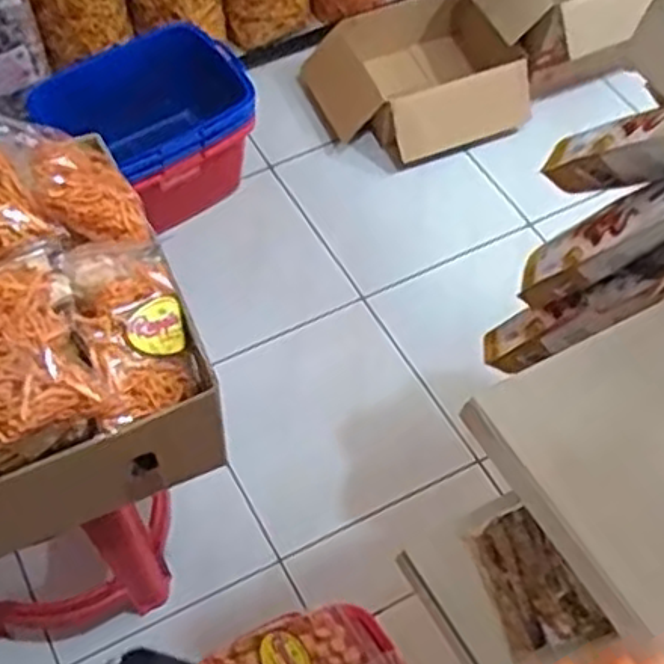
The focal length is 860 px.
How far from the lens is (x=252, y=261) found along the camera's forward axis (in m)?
2.006

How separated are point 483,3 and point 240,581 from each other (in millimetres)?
1476

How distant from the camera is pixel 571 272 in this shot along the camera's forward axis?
82.9 cm

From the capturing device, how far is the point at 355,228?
2.022 metres

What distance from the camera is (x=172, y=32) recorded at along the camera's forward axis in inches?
70.83

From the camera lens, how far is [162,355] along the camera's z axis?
90.5cm

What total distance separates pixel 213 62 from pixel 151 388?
1.176 metres

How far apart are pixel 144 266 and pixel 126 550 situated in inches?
19.19

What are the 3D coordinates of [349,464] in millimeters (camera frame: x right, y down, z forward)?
(27, 251, 1631)

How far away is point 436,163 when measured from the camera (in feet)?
6.731

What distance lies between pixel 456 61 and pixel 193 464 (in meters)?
1.512

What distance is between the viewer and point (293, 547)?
5.063ft

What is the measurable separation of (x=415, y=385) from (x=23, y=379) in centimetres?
100.9

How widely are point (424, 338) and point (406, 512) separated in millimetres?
418

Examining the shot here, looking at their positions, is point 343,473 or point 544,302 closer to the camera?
point 544,302

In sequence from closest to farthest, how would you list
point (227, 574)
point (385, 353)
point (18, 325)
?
point (18, 325)
point (227, 574)
point (385, 353)

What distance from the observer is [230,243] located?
6.608 feet

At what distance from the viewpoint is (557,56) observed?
2107 mm

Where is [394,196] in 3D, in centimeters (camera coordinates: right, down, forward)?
(13.5, -30.7, 203.3)

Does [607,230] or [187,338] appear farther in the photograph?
[187,338]

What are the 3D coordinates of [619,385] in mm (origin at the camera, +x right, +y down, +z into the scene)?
(224, 44, 719)

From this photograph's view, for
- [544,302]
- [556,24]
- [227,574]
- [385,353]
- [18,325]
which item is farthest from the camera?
[556,24]

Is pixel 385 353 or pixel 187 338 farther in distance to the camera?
pixel 385 353
